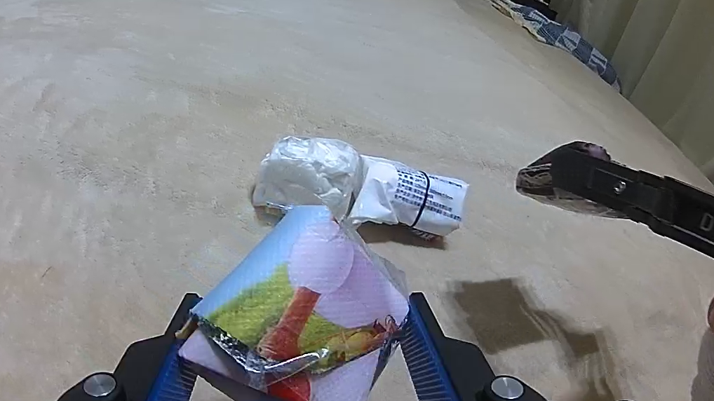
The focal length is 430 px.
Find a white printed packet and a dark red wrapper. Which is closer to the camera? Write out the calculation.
White printed packet: at (414, 201), depth ~ 25.5 cm
Dark red wrapper: at (537, 184), depth ~ 19.2 cm
Comparison: 19.2 < 25.5
Answer: dark red wrapper
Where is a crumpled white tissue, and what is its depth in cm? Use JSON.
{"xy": [309, 177], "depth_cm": 23.3}
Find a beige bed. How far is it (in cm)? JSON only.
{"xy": [95, 92], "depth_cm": 26.7}
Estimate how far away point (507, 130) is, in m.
0.425
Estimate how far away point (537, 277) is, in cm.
27.6
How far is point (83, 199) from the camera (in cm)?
21.2
